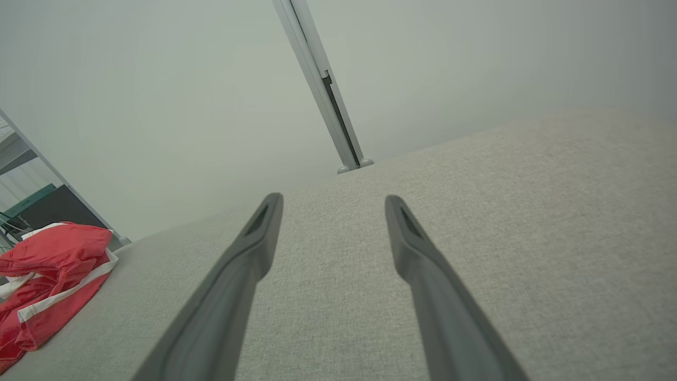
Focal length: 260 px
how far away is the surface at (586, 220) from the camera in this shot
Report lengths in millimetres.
Roughly 207 millimetres from the viewpoint.
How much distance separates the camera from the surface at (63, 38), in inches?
That's 25.9 inches.
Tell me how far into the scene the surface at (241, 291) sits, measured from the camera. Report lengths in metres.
0.069 metres, roughly.
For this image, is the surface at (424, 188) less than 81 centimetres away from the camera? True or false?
true
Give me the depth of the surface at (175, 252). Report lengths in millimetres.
The camera is 441 millimetres from the surface at (175, 252).
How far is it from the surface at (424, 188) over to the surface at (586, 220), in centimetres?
I'd say 15.5 centimetres.
